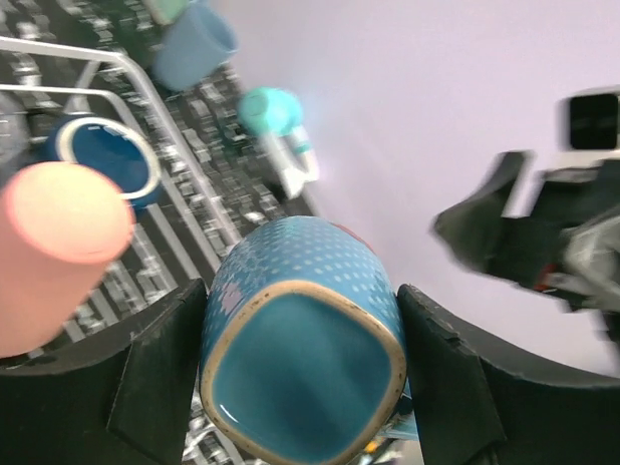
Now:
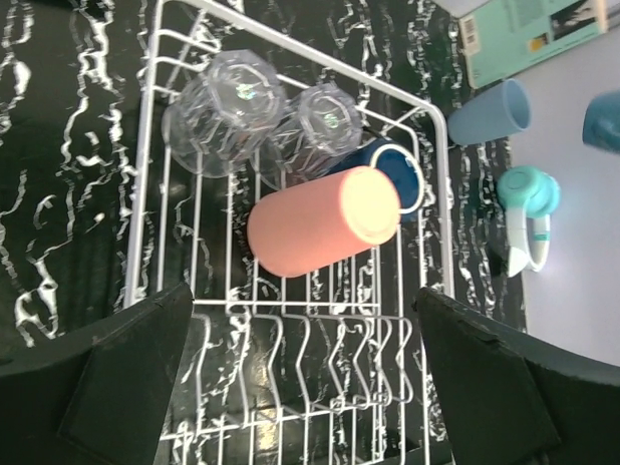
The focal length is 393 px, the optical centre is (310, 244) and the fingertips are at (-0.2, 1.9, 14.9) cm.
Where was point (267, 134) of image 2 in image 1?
out of view
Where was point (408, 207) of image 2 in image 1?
[142, 188]
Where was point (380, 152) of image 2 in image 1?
[70, 135]
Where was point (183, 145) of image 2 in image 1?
out of view
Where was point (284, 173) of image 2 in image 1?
out of view
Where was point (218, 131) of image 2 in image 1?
out of view
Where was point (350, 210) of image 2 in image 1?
[45, 234]
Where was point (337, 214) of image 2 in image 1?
[30, 248]
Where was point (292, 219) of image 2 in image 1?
out of view
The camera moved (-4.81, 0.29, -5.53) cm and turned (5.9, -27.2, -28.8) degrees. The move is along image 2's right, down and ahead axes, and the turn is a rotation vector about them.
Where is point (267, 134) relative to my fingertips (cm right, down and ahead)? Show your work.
In image 1: out of view, so can't triangulate
Depth by eye ≈ 31.6 cm
Right of the camera = (x − centre x) × depth / focal length = (267 − 310) × 31.6 / 393 = -3.5 cm
Down from the camera = (y − centre y) × depth / focal length = (134 − 244) × 31.6 / 393 = -8.8 cm
Offset = (right, down, depth) − fingertips = (-3.5, -8.8, 31.6) − (-0.2, 1.9, 14.9) = (-3.3, -10.7, 16.7) cm
Between the fingers? no
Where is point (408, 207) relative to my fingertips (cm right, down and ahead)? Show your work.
In image 1: (142, 188)
Lens distortion: small
Without the rotation = (142, 188) rotated by (-5.9, 27.2, 28.8) degrees = (365, 207)
Disparity in x = 365 − 408 = -43 px
Pixels from centre = 365 − 310 = 55 px
Depth = (focal length × move right − pixels from centre × move ahead) / disparity = (393 × (-4.81) − 55 × (-5.53)) / (-43) = (-1890.33 − (-304.15)) / (-43) = -1586.18 / (-43) = 36.9 cm
Right of the camera = (x − centre x) × depth / focal length = (408 − 310) × 36.9 / 393 = 9.2 cm
Down from the camera = (y − centre y) × depth / focal length = (207 − 244) × 36.9 / 393 = -3.5 cm
Offset = (right, down, depth) − fingertips = (9.2, -3.5, 36.9) − (-0.2, 1.9, 14.9) = (9.4, -5.4, 22.0) cm
Between the fingers? no
